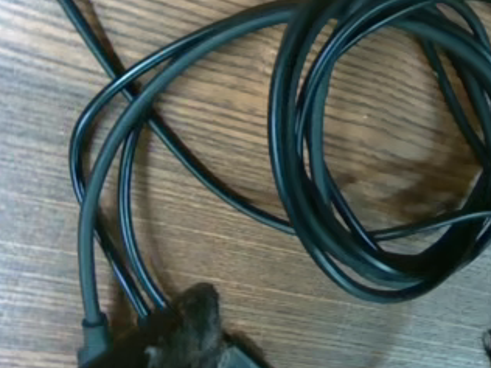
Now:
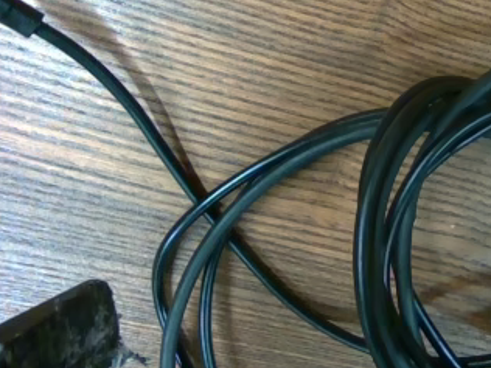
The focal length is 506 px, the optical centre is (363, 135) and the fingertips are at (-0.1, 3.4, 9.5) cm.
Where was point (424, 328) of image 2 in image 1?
[334, 199]
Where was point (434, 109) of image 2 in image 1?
out of view
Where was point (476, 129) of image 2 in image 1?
[384, 14]
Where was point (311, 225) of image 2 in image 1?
[230, 109]
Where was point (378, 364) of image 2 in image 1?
[293, 224]
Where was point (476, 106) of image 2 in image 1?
out of view
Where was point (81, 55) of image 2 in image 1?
out of view
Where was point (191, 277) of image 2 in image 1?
[109, 152]
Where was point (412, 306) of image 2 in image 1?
[323, 175]
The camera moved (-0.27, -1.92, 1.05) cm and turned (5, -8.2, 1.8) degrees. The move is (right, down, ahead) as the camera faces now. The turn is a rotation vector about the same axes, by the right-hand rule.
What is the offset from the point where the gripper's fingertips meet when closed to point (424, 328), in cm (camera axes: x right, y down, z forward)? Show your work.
Match in image 1: (334, 199)
Lens distortion: small
Without the rotation = (334, 199) rotated by (-5, 8.2, -1.8) degrees = (409, 245)
Shift in y = 245 - 328 = -83 px
Pixels from centre = 245 - 135 = 110 px
Depth = (focal length * move down - pixels from centre * move ahead) / shift = (506 * (-1.92) - 110 * 1.05) / (-83) = (-971.52 - 115.5) / (-83) = -1087.02 / (-83) = 13.1 cm
Right of the camera = (x - centre x) * depth / focal length = (424 - 363) * 13.1 / 506 = 1.6 cm
Down from the camera = (y - centre y) * depth / focal length = (328 - 135) * 13.1 / 506 = 5.0 cm
From the fingertips = (right, down, depth) - fingertips = (1.6, 5.0, 13.1) - (-0.1, 3.4, 9.5) = (1.7, 1.6, 3.6) cm
Is that point where the fingertips would close? no
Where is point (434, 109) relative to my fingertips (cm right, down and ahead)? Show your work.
Match in image 1: out of view, so can't triangulate
Depth ≈ 12.3 cm
Right of the camera = (x - centre x) * depth / focal length = (434 - 363) * 12.3 / 506 = 1.7 cm
Down from the camera = (y - centre y) * depth / focal length = (109 - 135) * 12.3 / 506 = -0.6 cm
From the fingertips = (right, down, depth) - fingertips = (1.7, -0.6, 12.3) - (-0.1, 3.4, 9.5) = (1.8, -4.0, 2.8) cm
Is that point where the fingertips would close? no
